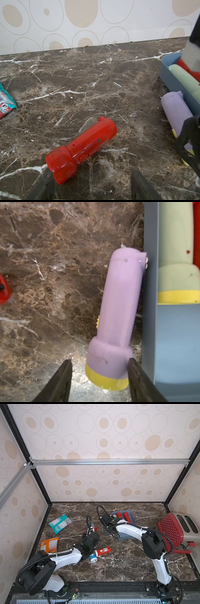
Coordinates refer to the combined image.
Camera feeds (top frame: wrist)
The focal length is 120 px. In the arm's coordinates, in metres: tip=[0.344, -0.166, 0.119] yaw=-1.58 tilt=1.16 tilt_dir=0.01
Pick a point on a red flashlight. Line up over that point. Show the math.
Red flashlight: pixel (83, 147)
Going straight down, the gripper lands at: (97, 196)
Offset right in the picture ≈ -0.019 m
Offset up in the picture ≈ 0.055 m
Picture right, in the arm's axes = (cos(yaw), sin(yaw)) = (cos(-1.58), sin(-1.58)) = (-0.009, -1.000)
Picture up, in the arm's axes = (-sin(yaw), cos(yaw)) = (1.000, -0.009)
Move = offset right × picture right + offset up × picture up = -0.019 × (-0.009, -1.000) + 0.055 × (1.000, -0.009) = (0.055, 0.019) m
Target = tip + move = (0.344, -0.166) + (0.055, 0.019) = (0.399, -0.147) m
Distance to move = √(0.055² + 0.019²) = 0.058 m
Lined up before moving (within 0.02 m)? 0.058 ≥ 0.02, so no
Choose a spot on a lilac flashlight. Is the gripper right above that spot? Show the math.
Lilac flashlight: pixel (174, 110)
Going straight down, the gripper lands at: (97, 196)
Offset right in the picture ≈ 0.142 m
Offset up in the picture ≈ 0.112 m
Picture right, in the arm's axes = (cos(yaw), sin(yaw)) = (cos(-1.58), sin(-1.58)) = (-0.009, -1.000)
Picture up, in the arm's axes = (-sin(yaw), cos(yaw)) = (1.000, -0.009)
Move = offset right × picture right + offset up × picture up = 0.142 × (-0.009, -1.000) + 0.112 × (1.000, -0.009) = (0.111, -0.143) m
Target = tip + move = (0.344, -0.166) + (0.111, -0.143) = (0.455, -0.309) m
Distance to move = √(0.111² + (-0.143)²) = 0.181 m
Lined up (within 0.02 m)? 0.181 ≥ 0.02, so no
